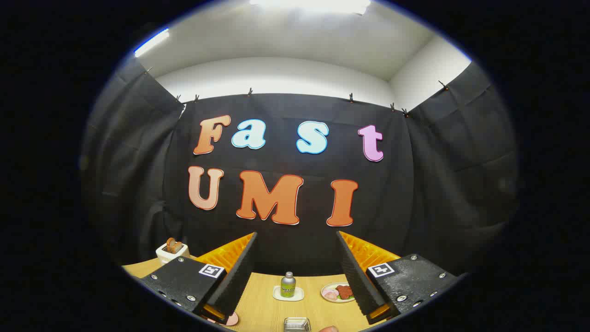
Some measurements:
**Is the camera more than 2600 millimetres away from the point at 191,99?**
no

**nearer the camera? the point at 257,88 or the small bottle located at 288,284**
the small bottle located at 288,284

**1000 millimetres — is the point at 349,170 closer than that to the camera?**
yes

